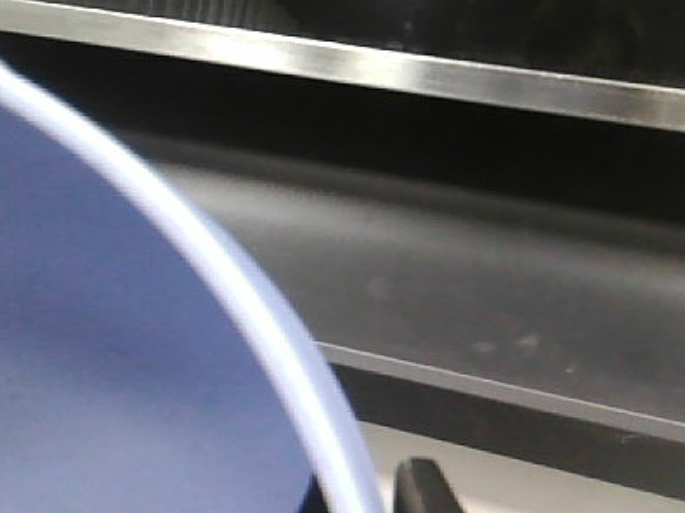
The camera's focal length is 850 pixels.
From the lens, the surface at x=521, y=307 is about 34.5 centimeters away.
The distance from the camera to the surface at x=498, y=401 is 31.5 centimeters.
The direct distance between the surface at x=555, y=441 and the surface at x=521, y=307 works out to 6.3 centimeters.
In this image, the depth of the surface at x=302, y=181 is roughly 39.0 centimeters.
